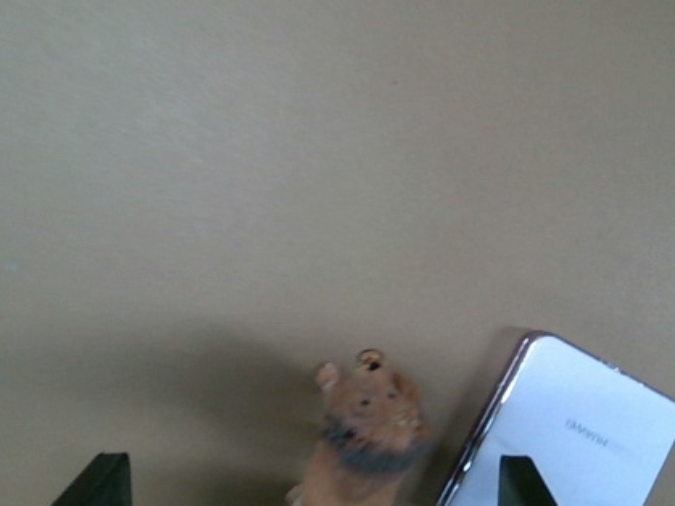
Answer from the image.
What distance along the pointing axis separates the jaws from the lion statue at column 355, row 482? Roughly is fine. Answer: 0.03 meters.
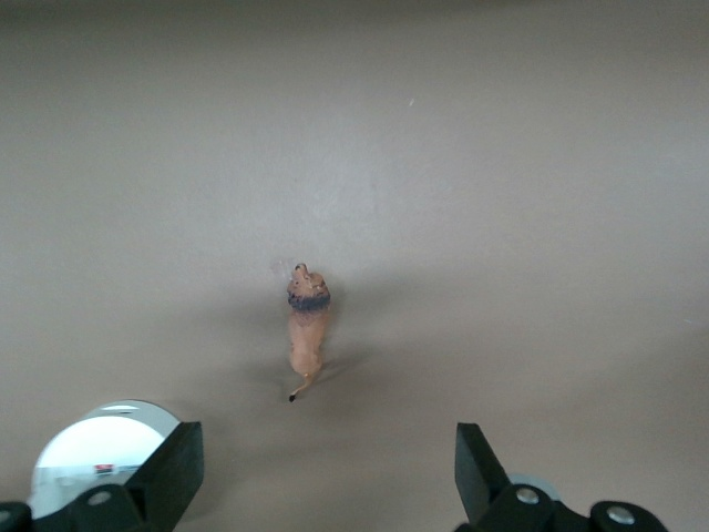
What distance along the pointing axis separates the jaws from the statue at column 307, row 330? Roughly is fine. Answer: 0.17 meters.
